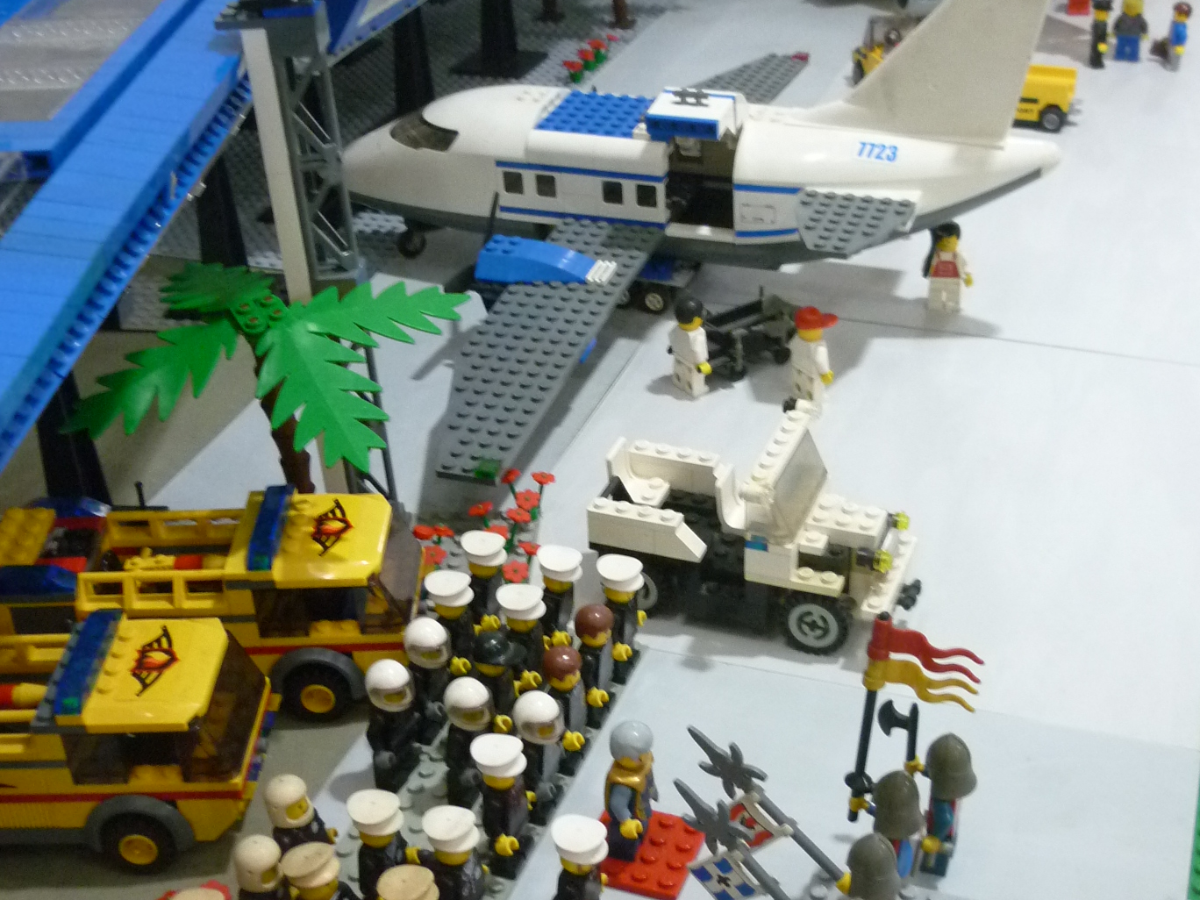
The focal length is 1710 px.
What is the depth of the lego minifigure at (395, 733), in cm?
52.3
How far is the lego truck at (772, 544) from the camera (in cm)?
59.8
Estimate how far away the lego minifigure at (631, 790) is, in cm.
49.6
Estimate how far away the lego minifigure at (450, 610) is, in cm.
55.9
